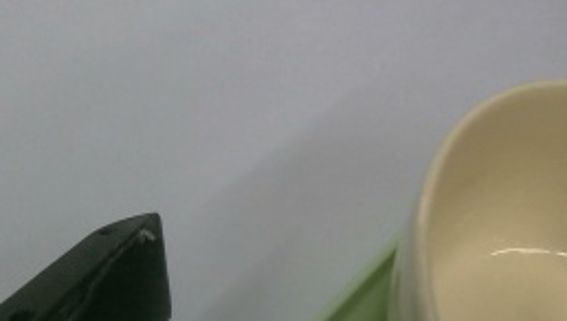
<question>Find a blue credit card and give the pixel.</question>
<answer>I can't spot any blue credit card.</answer>
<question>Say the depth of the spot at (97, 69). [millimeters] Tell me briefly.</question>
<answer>About 176 mm from the camera.</answer>
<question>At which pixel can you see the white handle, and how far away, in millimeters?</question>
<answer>I can't see the white handle here.</answer>
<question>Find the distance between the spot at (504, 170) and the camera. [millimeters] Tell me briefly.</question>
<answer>Roughly 134 mm from the viewpoint.</answer>
